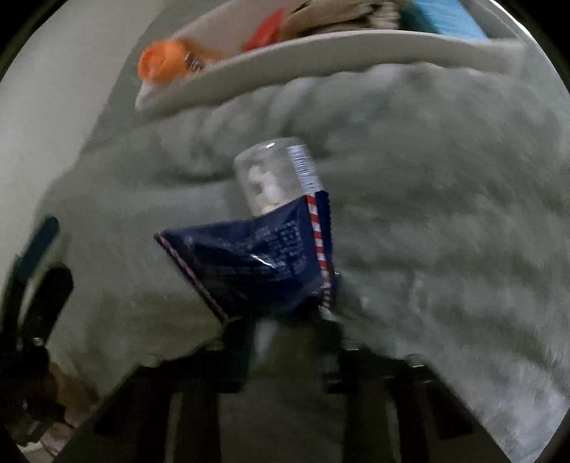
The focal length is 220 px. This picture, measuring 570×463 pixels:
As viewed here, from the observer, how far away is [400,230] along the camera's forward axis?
3.67 inches

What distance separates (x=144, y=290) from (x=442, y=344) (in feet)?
0.585

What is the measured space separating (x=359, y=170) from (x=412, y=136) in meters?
0.033

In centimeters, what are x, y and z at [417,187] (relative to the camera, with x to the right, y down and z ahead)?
(6.0, -2.4, 8.3)

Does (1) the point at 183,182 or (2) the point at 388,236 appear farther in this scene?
(1) the point at 183,182

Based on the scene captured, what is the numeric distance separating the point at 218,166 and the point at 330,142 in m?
0.067

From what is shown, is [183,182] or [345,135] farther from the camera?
[183,182]

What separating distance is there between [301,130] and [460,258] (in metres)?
0.104

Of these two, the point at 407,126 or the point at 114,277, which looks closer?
the point at 407,126

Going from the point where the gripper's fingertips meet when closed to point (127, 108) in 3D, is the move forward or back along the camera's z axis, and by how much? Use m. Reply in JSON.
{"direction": "forward", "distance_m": 0.038}

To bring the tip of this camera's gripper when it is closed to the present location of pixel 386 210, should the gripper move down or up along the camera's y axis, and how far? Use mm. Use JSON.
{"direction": "up", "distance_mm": 51}

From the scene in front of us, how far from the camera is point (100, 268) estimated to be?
129mm

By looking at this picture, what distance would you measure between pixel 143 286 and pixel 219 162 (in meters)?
0.097

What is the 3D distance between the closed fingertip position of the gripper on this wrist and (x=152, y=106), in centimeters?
19.1

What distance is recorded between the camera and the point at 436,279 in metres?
0.085

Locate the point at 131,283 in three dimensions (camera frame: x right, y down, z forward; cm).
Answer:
(-11.0, 3.1, 12.5)

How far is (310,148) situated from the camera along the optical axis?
106mm

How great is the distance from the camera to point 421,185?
3.23 inches

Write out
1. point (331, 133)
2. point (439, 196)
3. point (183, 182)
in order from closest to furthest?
point (439, 196) < point (331, 133) < point (183, 182)

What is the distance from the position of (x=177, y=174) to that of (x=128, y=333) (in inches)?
5.00

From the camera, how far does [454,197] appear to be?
7.4 centimetres

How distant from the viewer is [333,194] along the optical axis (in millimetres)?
105

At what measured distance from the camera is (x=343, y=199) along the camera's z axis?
0.340ft

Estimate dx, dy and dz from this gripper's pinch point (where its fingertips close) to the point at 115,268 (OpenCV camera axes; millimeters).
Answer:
(-131, -14, 0)

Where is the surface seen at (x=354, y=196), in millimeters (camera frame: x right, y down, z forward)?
(34, -21, 102)

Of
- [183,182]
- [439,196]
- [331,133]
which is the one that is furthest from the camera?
[183,182]

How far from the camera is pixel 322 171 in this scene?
0.344 ft
